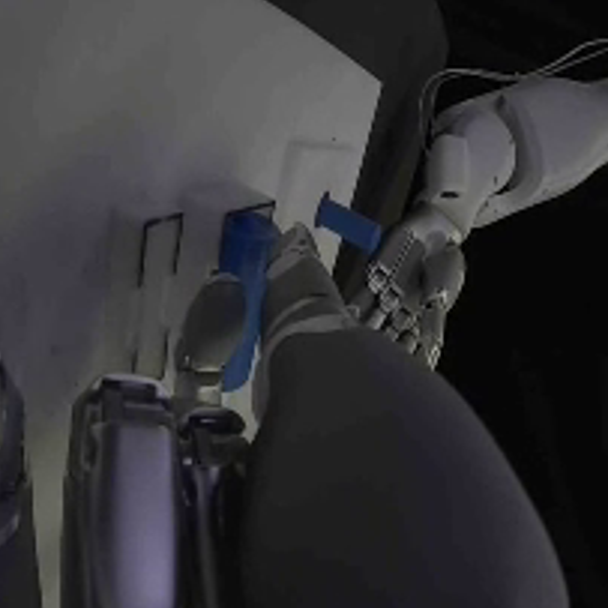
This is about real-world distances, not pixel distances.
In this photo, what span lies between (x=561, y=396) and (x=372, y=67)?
86.6 cm

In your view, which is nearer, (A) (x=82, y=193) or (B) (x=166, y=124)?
(A) (x=82, y=193)

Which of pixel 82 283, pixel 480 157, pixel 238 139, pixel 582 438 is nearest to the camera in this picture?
pixel 82 283

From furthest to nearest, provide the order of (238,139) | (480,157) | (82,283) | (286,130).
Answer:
(480,157) > (286,130) > (238,139) > (82,283)

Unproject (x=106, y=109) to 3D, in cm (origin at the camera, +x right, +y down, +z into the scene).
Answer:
(-5.4, -4.5, 10.0)

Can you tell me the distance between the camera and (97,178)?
10.5 centimetres

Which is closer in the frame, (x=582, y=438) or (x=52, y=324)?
(x=52, y=324)

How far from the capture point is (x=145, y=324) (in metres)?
0.134

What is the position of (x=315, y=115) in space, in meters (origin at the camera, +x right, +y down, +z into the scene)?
(0.008, -0.089, 0.230)

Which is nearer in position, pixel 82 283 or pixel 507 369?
pixel 82 283

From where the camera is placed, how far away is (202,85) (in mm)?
134

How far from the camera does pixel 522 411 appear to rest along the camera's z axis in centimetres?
89.1

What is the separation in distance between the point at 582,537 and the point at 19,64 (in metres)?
1.162

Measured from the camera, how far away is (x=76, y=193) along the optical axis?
0.326ft

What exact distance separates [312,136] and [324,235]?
8.4 cm

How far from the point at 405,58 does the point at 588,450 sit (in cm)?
88.3

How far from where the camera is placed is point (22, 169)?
81 mm

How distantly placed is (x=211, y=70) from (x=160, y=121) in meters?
0.028

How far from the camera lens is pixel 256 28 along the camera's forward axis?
15.2 centimetres

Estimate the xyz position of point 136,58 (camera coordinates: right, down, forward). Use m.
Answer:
(-0.047, -0.058, 0.104)

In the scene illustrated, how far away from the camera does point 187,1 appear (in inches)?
4.48

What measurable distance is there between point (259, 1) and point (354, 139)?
173mm

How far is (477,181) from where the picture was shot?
396 mm
